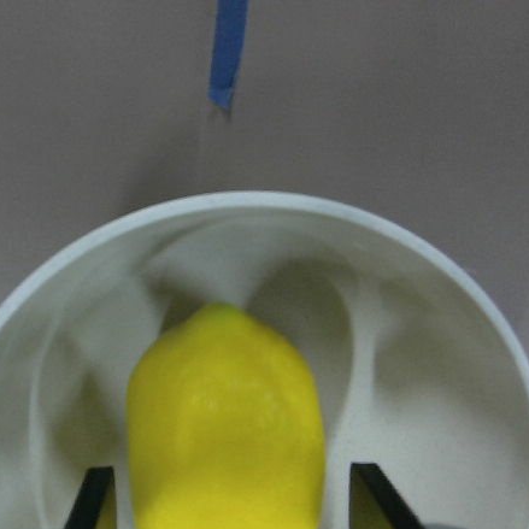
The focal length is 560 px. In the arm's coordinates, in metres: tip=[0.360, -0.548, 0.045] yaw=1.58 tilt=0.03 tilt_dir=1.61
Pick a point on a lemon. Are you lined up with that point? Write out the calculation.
Lemon: at (228, 463)
Going straight down, the gripper lands at: (230, 490)
Offset right in the picture ≈ -0.002 m
Offset up in the picture ≈ 0.013 m
Picture right, in the arm's axes = (cos(yaw), sin(yaw)) = (cos(1.58), sin(1.58)) = (-0.009, 1.000)
Picture up, in the arm's axes = (-sin(yaw), cos(yaw)) = (-1.000, -0.009)
Move = offset right × picture right + offset up × picture up = -0.002 × (-0.009, 1.000) + 0.013 × (-1.000, -0.009) = (-0.013, -0.002) m
New position = tip + move = (0.360, -0.548) + (-0.013, -0.002) = (0.347, -0.550) m
Length of the move = √((-0.013)² + (-0.002)²) = 0.013 m
Lined up (within 0.02 m)? 0.013 < 0.02, so yes
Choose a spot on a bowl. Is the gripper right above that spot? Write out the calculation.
Bowl: at (429, 394)
Going straight down, the gripper lands at: (230, 490)
Offset right in the picture ≈ 0.062 m
Offset up in the picture ≈ 0.023 m
Picture right, in the arm's axes = (cos(yaw), sin(yaw)) = (cos(1.58), sin(1.58)) = (-0.009, 1.000)
Picture up, in the arm's axes = (-sin(yaw), cos(yaw)) = (-1.000, -0.009)
Move = offset right × picture right + offset up × picture up = 0.062 × (-0.009, 1.000) + 0.023 × (-1.000, -0.009) = (-0.024, 0.062) m
New position = tip + move = (0.360, -0.548) + (-0.024, 0.062) = (0.336, -0.486) m
Length of the move = √((-0.024)² + 0.062²) = 0.066 m
Lined up (within 0.02 m)? 0.066 ≥ 0.02, so no
